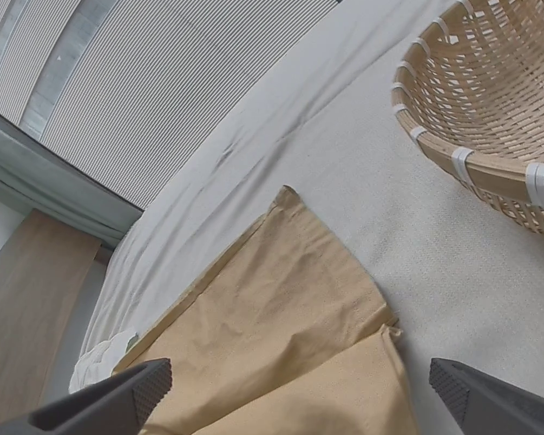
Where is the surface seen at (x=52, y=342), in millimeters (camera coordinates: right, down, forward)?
(-832, 457, 854)

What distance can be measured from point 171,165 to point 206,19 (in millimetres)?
651

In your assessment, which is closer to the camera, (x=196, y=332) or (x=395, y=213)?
(x=395, y=213)

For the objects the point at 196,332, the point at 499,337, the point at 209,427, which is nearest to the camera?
the point at 499,337

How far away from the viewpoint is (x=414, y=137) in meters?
0.120

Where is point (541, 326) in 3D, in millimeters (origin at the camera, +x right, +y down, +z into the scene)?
(129, 53, 94)

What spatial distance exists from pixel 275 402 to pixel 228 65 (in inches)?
47.12

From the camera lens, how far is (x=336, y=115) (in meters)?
0.372

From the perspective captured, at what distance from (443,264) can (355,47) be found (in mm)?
456

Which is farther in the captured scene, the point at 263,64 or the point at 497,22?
the point at 263,64

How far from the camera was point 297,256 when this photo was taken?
0.846 ft

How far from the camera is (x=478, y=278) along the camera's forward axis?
133 mm

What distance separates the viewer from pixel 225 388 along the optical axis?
0.603 ft

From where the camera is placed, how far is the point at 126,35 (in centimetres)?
95.2

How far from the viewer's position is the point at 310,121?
42.2 centimetres

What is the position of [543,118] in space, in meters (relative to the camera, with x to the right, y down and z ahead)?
(0.196, -0.074, 0.143)

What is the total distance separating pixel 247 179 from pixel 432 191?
0.322 m

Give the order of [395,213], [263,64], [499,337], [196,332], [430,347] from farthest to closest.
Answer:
[263,64]
[196,332]
[395,213]
[430,347]
[499,337]

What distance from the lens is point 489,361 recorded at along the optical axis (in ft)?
0.351

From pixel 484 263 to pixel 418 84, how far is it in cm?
13.2

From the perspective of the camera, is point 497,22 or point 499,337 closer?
point 499,337

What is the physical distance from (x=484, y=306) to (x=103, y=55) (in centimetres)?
137.9

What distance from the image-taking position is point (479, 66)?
0.594 feet
